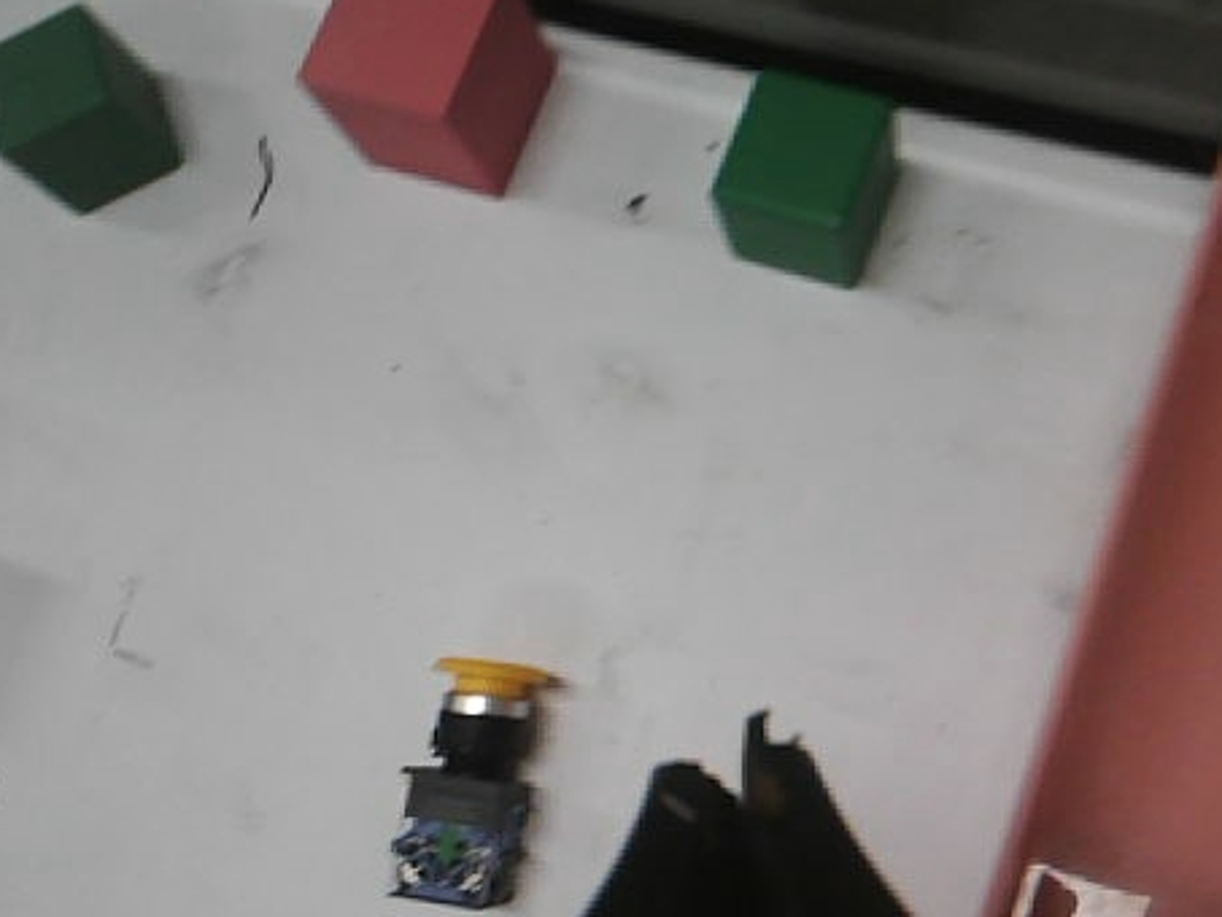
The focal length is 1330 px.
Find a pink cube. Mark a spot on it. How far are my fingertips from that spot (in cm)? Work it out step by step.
Where the fingertips would meet: at (746, 862), depth: about 11.7 cm
Pink cube: at (430, 57), depth: about 46.1 cm
Ahead = object depth - fingertip depth = 46.1 - 11.7 = 34.4 cm
Right of the fingertips: about -10.0 cm
Down from the fingertips: about -18.4 cm
Total distance = sqrt(ahead^2 + right^2 + down^2) = sqrt(34.4^2 + (-10.0)^2 + (-18.4)^2) = 40.3 cm
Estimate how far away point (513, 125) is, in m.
0.504
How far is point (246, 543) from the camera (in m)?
0.494
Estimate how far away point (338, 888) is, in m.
0.454
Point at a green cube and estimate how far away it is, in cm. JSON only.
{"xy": [82, 125], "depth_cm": 50.1}
